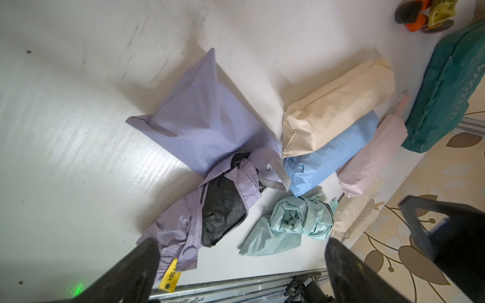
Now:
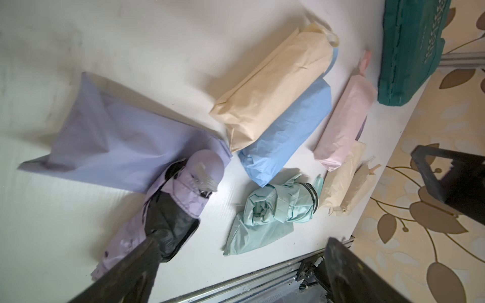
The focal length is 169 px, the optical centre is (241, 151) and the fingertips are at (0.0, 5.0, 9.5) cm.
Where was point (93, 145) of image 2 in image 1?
[198, 118]
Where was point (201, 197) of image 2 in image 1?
[259, 192]
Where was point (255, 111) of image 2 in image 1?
[326, 125]
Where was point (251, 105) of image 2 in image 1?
[325, 118]
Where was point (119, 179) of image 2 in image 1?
[195, 156]
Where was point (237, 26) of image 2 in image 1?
[321, 46]
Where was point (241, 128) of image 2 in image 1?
[309, 137]
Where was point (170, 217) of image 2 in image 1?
[228, 204]
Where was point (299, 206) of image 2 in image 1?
[322, 224]
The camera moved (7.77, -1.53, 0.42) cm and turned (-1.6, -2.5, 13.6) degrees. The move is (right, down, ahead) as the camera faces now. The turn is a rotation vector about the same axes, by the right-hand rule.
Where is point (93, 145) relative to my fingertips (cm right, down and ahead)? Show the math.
In image 1: (198, 118)
Lens distortion: small
Without the rotation = (198, 118) rotated by (1.6, 2.5, -13.6) degrees = (198, 124)
Parallax in x = 198 - 93 = 105 px
Pixels from centre = 198 - 241 = -43 px
Depth = (focal length * move right - pixels from centre * move ahead) / parallax = (169 * 7.77 - (-43) * 0.42) / 105 = (1313.13 - (-18.06)) / 105 = 1331.19 / 105 = 12.7 cm
Right of the camera = (x - centre x) * depth / focal length = (93 - 241) * 12.7 / 169 = -11.1 cm
Down from the camera = (y - centre y) * depth / focal length = (145 - 151) * 12.7 / 169 = -0.5 cm
From the fingertips = (right, down, depth) - fingertips = (-11.1, -0.5, 12.7) - (0.0, 5.0, 9.5) = (-11.1, -5.5, 3.2) cm
Between the fingers? no
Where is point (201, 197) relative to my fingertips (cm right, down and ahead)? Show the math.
In image 1: (259, 192)
Lens distortion: small
Without the rotation = (259, 192) rotated by (1.6, 2.5, -13.6) degrees = (275, 181)
Parallax in x = 275 - 201 = 74 px
Pixels from centre = 275 - 241 = 34 px
Depth = (focal length * move right - pixels from centre * move ahead) / parallax = (169 * 7.77 - 34 * 0.42) / 74 = (1313.13 - 14.28) / 74 = 1298.85 / 74 = 17.6 cm
Right of the camera ≈ -4.2 cm
Down from the camera ≈ 4.5 cm
From the fingertips = (right, down, depth) - fingertips = (-4.2, 4.5, 17.6) - (0.0, 5.0, 9.5) = (-4.2, -0.5, 8.1) cm
Between the fingers? no
